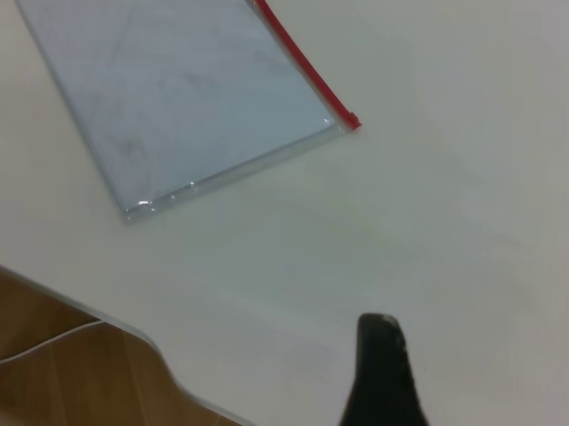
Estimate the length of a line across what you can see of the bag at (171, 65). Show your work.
Actual size ~ 23.5 cm
Opposite edges: (72, 115), (273, 15)
Size in the image = sqrt((273 - 72)**2 + (115 - 15)**2) = 225 px
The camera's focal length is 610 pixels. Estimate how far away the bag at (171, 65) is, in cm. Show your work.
Depth = focal length * actual size / size in the image = 610 * 23.5 / 225 = 63.7 cm
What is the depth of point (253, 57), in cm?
62.8
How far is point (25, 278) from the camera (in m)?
0.49
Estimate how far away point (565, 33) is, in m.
0.68
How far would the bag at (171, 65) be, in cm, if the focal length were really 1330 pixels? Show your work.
Depth = focal length * actual size / size in the image = 1330 * 23.5 / 225 = 138.9 cm
